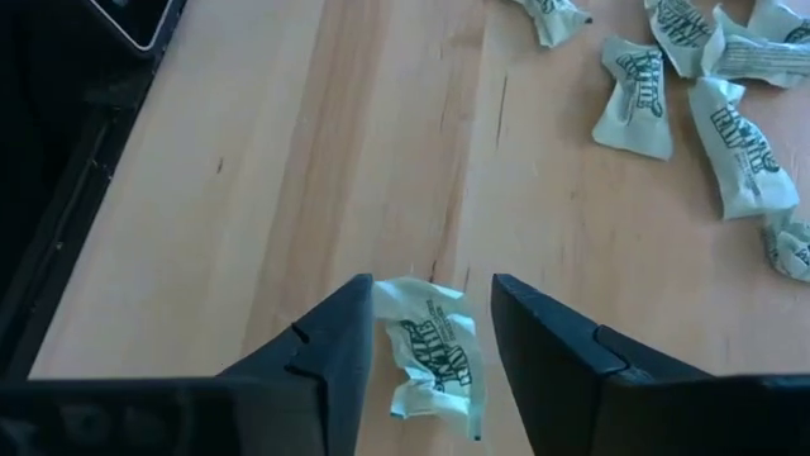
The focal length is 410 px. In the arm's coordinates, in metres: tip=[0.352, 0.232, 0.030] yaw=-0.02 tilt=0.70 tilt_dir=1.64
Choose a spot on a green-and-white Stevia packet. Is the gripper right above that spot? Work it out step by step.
Green-and-white Stevia packet: at (786, 233)
Spot straight below the gripper: (440, 312)
Error right in the image ≈ 0.125 m
Error up in the image ≈ 0.028 m
Image right, in the arm's axes = (cos(yaw), sin(yaw)) = (cos(-0.02), sin(-0.02)) = (1.000, -0.020)
Image up, in the arm's axes = (-sin(yaw), cos(yaw)) = (0.020, 1.000)
Move = error right × image right + error up × image up = 0.125 × (1.000, -0.020) + 0.028 × (0.020, 1.000) = (0.126, 0.026) m
Goal = tip + move = (0.352, 0.232) + (0.126, 0.026) = (0.478, 0.258) m
Length of the move = √(0.126² + 0.026²) = 0.129 m
Lined up (within 0.02 m)? 0.129 ≥ 0.02, so no
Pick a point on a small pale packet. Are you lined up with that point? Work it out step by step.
Small pale packet: at (757, 189)
Spot straight below the gripper: (440, 312)
Error right in the image ≈ 0.119 m
Error up in the image ≈ 0.044 m
Image right, in the arm's axes = (cos(yaw), sin(yaw)) = (cos(-0.02), sin(-0.02)) = (1.000, -0.020)
Image up, in the arm's axes = (-sin(yaw), cos(yaw)) = (0.020, 1.000)
Move = error right × image right + error up × image up = 0.119 × (1.000, -0.020) + 0.044 × (0.020, 1.000) = (0.120, 0.042) m
Goal = tip + move = (0.352, 0.232) + (0.120, 0.042) = (0.472, 0.274) m
Length of the move = √(0.120² + 0.042²) = 0.127 m
Lined up (within 0.02 m)? 0.127 ≥ 0.02, so no
